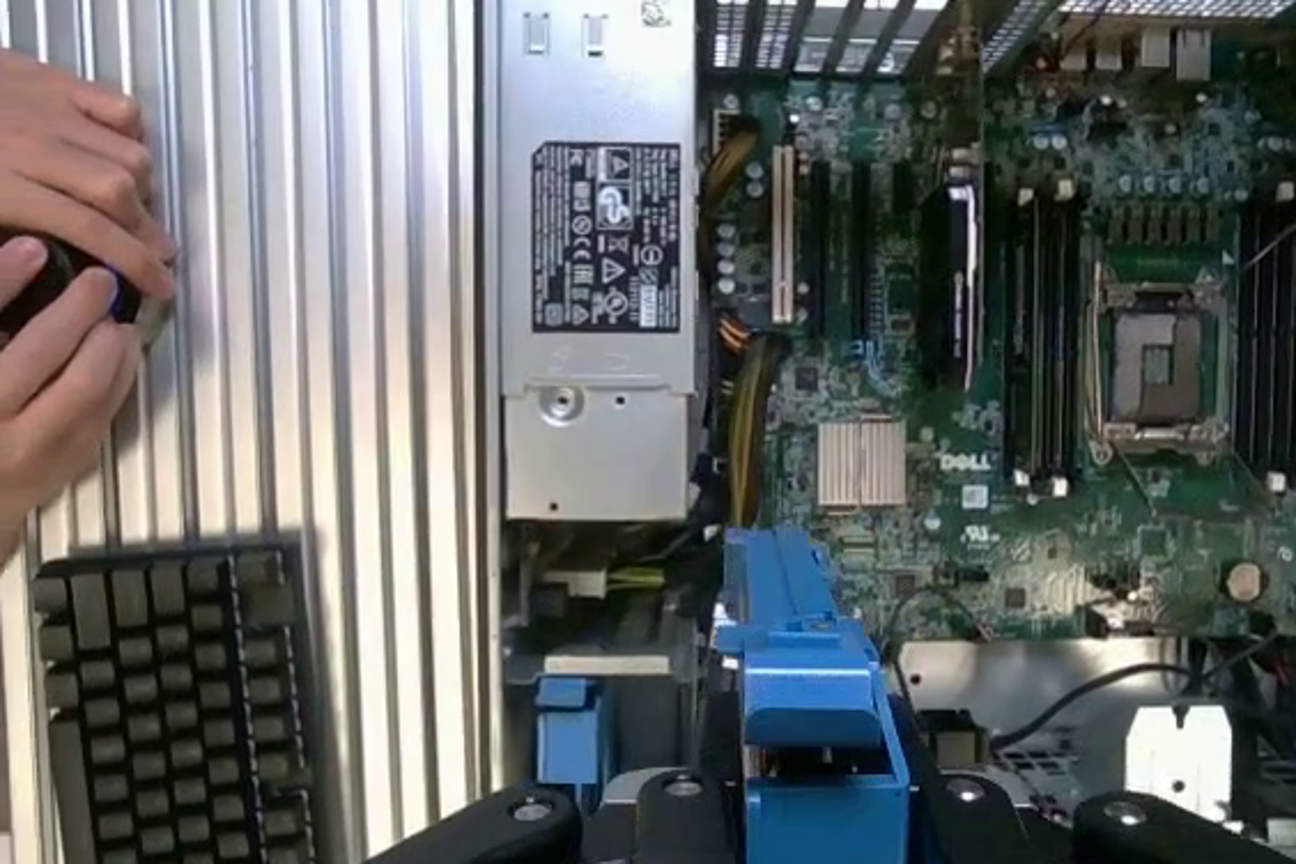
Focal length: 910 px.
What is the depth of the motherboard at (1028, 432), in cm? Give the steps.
Actual span ≈ 29.0 cm
Edge pixels: (1016, 79), (1036, 637)
Span in pixels = √((1036 - 1016)² + (637 - 79)²) = 558 px
Distance = focal length · actual span / span in pixels = 910 · 29.0 / 558 = 47.3 cm
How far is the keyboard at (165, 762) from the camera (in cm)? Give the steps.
Actual span ≈ 12.1 cm
Edge pixels: (54, 775), (305, 748)
Span in pixels = √((305 - 54)² + (775 - 748)²) = 252 px
Distance = focal length · actual span / span in pixels = 910 · 12.1 / 252 = 43.7 cm
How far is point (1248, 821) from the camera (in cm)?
39.7
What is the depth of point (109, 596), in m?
0.444
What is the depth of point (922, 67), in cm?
44.2
